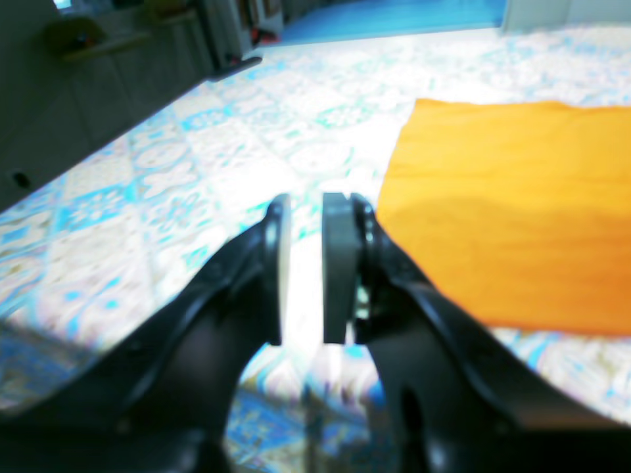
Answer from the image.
Q1. Which one is deeper in the image, the point at column 453, row 207 or the point at column 401, row 180?
A: the point at column 401, row 180
B: the point at column 453, row 207
A1. A

Q2. Please determine whether the point at column 302, row 147 is closer to the camera than the point at column 70, row 271.
A: No
B: Yes
A2. A

Q3. the depth at the point at column 470, row 226?
A: 197 mm
B: 304 mm
A3. B

